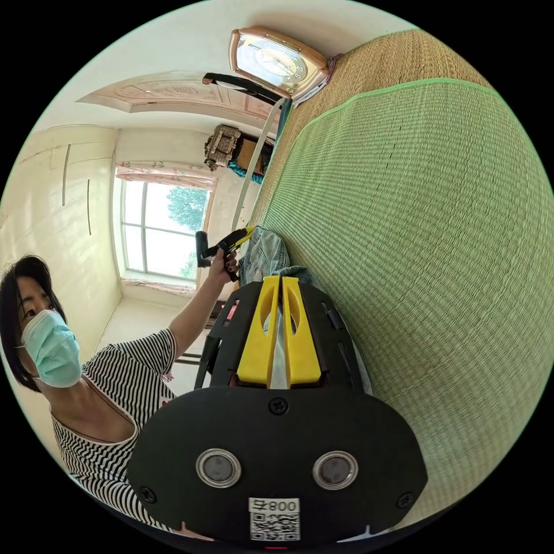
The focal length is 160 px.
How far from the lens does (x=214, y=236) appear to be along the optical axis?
11.468 ft

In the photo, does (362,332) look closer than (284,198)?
Yes

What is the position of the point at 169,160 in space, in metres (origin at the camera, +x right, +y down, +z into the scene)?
(-2.169, -2.396, 2.205)

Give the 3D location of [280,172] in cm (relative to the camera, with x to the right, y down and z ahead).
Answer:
(0.5, -46.4, 59.7)

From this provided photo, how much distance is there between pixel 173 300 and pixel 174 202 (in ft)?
9.087

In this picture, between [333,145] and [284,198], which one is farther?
[284,198]

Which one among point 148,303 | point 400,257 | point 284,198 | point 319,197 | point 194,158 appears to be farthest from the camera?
point 148,303

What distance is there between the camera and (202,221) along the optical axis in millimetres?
3314

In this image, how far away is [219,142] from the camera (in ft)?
5.453

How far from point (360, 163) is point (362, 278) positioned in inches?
7.52

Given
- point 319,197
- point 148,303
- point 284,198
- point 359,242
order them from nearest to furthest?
point 359,242 < point 319,197 < point 284,198 < point 148,303

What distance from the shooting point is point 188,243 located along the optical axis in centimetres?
363.4

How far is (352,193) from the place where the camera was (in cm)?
22.4

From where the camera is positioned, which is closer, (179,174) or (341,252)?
(341,252)

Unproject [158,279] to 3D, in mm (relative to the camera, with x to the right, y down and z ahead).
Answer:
(-3507, -74, 3935)

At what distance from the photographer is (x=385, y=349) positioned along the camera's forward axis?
0.477 feet

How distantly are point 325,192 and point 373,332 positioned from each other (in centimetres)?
27.1

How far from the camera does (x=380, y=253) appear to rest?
0.565ft

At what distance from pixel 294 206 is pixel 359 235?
267 mm

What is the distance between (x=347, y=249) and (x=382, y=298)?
0.308 feet

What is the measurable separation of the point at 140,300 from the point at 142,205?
2.750 m

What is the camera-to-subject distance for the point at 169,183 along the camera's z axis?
2.474m

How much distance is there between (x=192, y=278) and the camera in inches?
169.23
